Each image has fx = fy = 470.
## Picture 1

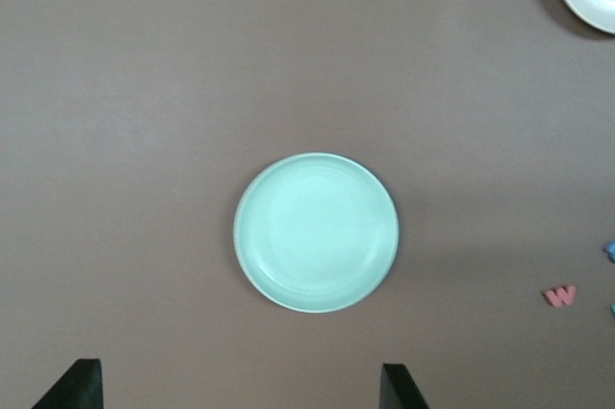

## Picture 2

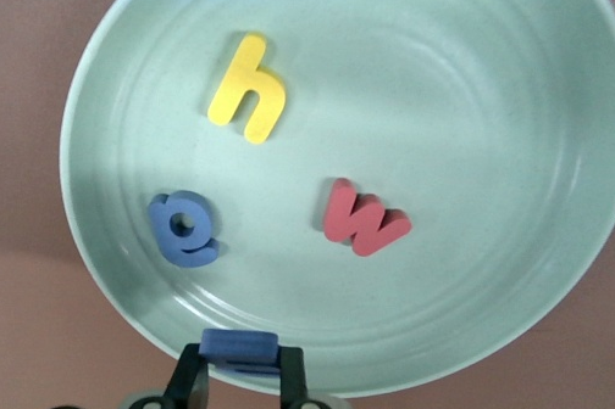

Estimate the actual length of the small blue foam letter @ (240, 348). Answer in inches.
1.0
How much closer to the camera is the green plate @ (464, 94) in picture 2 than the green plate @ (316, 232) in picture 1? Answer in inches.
17.0
